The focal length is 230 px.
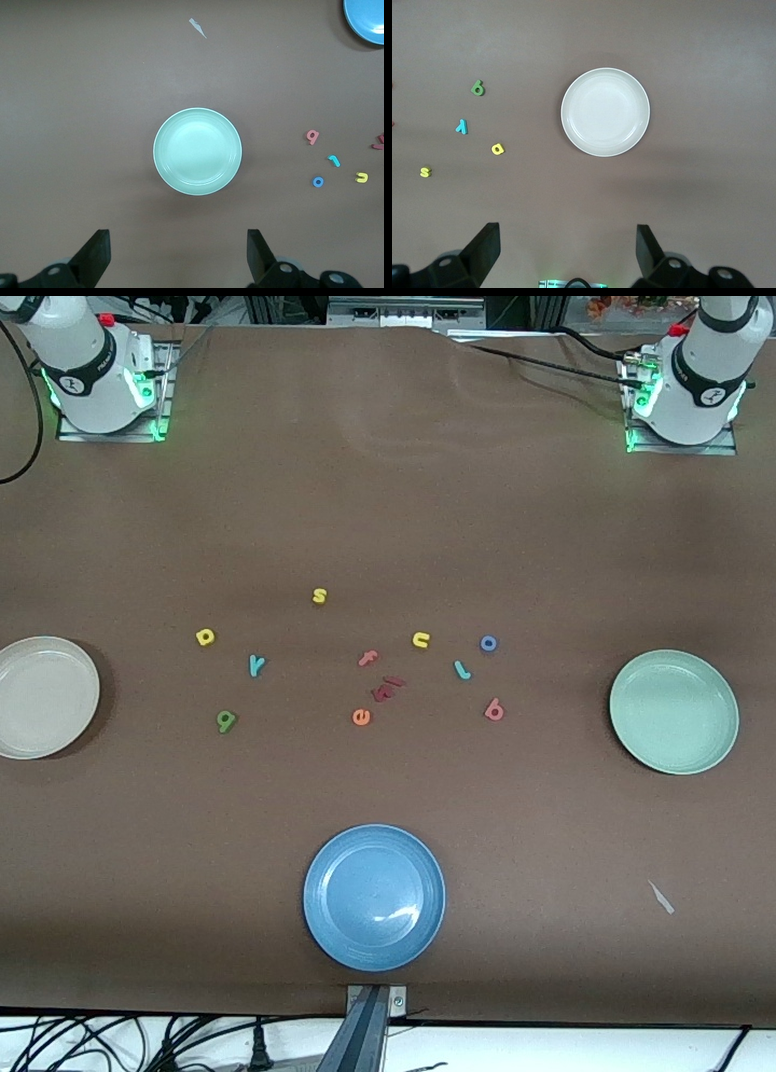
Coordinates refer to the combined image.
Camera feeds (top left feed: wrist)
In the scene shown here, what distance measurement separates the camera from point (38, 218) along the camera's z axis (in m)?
0.56

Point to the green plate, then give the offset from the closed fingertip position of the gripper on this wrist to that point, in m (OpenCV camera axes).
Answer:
[196,151], offset (0.018, -0.051, 0.376)

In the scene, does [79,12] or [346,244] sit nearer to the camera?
[79,12]

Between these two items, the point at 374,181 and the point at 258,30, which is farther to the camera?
the point at 374,181

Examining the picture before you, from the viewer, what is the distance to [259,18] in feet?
1.67

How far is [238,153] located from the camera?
521 mm

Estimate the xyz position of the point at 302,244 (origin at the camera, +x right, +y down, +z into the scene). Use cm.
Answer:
(27.2, 24.5, 57.7)

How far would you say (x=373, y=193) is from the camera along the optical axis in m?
0.56

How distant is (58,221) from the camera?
0.56 meters

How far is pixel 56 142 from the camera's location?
0.54 metres

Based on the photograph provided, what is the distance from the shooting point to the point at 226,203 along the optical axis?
56.2 centimetres

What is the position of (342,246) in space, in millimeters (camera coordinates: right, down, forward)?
(374, 250, 578)

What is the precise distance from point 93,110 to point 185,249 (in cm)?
40.1

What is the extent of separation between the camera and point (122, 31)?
0.51 meters

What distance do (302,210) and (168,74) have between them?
45.4 centimetres

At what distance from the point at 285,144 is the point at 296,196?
0.14 metres

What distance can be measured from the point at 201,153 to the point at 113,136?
20.9 cm
